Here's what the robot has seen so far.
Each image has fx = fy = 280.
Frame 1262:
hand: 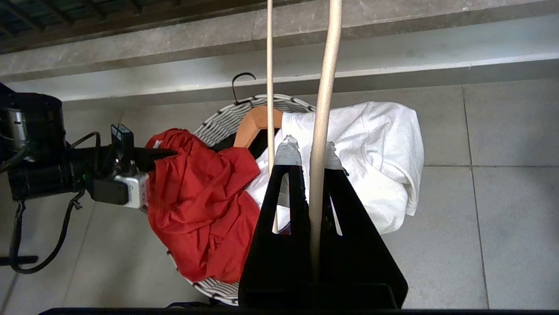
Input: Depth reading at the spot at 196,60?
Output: 88.4 centimeters
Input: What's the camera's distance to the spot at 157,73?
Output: 97.4 centimeters
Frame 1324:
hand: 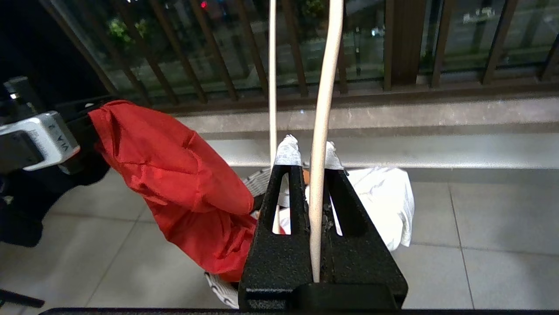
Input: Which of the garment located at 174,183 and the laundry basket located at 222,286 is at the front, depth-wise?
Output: the garment
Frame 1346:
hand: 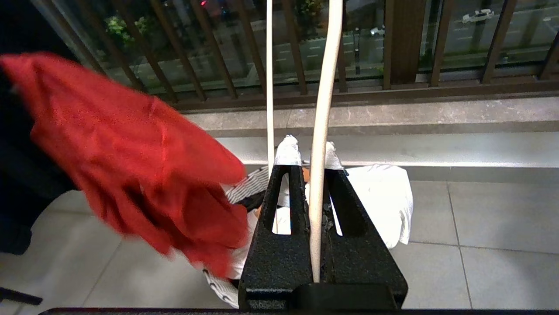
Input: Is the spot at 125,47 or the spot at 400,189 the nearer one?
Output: the spot at 400,189
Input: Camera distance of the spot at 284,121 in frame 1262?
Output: 46.0 centimeters
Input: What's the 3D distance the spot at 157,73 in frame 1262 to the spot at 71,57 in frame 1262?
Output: 25.5 centimeters
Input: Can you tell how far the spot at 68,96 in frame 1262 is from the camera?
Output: 121.0 centimeters
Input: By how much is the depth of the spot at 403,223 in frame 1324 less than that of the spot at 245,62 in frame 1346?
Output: 42.1 centimeters
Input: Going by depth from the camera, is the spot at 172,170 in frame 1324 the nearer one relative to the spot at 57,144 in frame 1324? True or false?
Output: false
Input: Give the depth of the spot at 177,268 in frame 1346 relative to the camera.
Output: 101.4 centimeters
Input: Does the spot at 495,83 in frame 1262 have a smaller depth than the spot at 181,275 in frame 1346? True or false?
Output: true
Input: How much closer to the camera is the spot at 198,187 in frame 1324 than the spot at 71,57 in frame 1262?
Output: 53.0 centimeters
